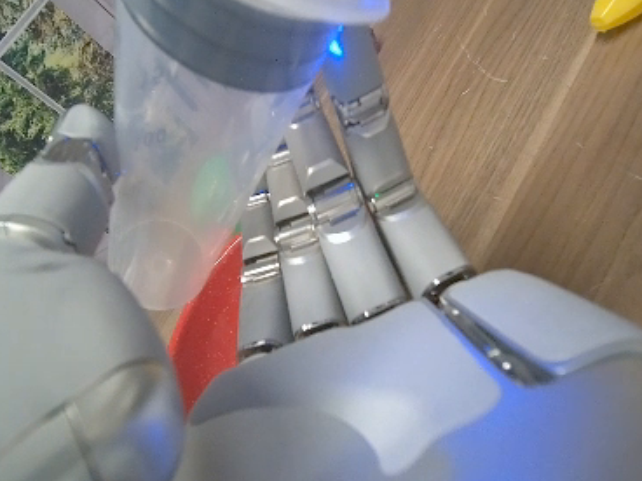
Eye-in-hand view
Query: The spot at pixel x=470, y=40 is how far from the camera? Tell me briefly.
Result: From where the picture was taken, the spot at pixel x=470, y=40 is about 345 mm away.
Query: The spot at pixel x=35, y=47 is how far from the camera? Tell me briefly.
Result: From where the picture was taken, the spot at pixel x=35, y=47 is about 557 mm away.
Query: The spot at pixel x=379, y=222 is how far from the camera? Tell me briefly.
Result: From where the picture was taken, the spot at pixel x=379, y=222 is about 107 mm away.
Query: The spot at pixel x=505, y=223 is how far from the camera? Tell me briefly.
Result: From where the picture was taken, the spot at pixel x=505, y=223 is about 225 mm away.
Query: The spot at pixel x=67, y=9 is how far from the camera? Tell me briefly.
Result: From where the picture was taken, the spot at pixel x=67, y=9 is about 573 mm away.
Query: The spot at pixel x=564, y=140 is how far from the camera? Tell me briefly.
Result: From where the picture was taken, the spot at pixel x=564, y=140 is about 232 mm away.
